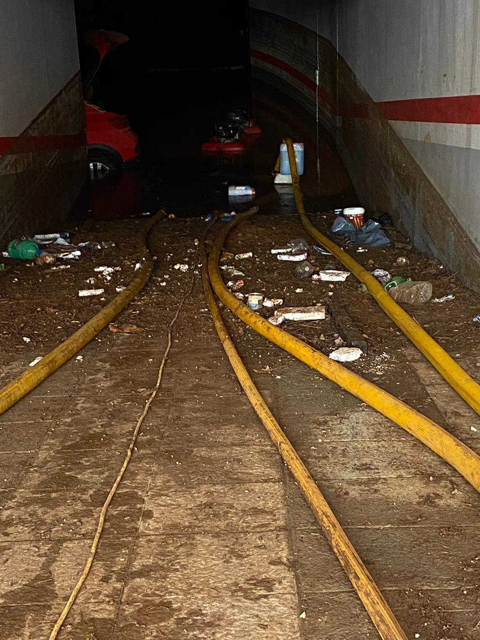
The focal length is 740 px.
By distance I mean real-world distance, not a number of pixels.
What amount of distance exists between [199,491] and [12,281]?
14.5ft

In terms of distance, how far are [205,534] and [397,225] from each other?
6565 mm

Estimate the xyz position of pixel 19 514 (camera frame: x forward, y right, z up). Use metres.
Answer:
(3.40, -1.00, -0.89)

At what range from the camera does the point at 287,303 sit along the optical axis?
20.8 feet

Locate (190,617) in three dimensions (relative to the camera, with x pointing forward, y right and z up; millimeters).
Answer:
(2663, -177, -1075)

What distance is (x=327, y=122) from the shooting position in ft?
55.5

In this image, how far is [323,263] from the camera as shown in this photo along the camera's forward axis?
24.8ft

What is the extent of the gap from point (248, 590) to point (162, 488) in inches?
35.6

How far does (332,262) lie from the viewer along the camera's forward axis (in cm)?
758

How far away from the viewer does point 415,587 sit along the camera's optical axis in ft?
9.05

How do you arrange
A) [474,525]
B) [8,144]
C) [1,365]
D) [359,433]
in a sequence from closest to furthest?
[474,525]
[359,433]
[1,365]
[8,144]

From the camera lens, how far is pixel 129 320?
6158mm

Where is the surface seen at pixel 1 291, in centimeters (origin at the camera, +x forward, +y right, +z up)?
(697, -219, 26)

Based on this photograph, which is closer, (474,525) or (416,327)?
(474,525)

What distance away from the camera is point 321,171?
13.1m

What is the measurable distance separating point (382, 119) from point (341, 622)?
8.25m

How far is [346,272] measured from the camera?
703 cm

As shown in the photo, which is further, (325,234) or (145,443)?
(325,234)

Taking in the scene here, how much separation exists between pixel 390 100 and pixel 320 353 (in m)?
5.45

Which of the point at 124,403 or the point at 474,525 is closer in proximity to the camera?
the point at 474,525

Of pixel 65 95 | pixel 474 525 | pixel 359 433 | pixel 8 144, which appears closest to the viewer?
pixel 474 525

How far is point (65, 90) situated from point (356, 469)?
9.55 metres

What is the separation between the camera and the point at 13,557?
3.08 meters
